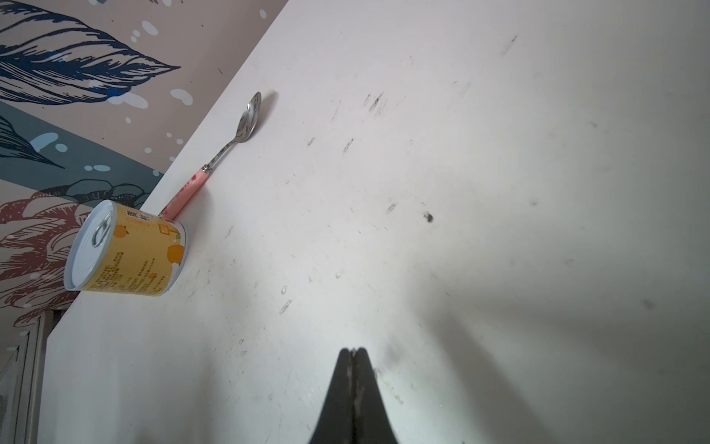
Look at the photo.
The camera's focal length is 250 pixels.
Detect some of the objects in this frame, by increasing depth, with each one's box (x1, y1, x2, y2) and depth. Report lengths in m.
1. yellow tin can: [64, 200, 187, 296]; 0.205 m
2. spoon with pink handle: [159, 92, 261, 220]; 0.260 m

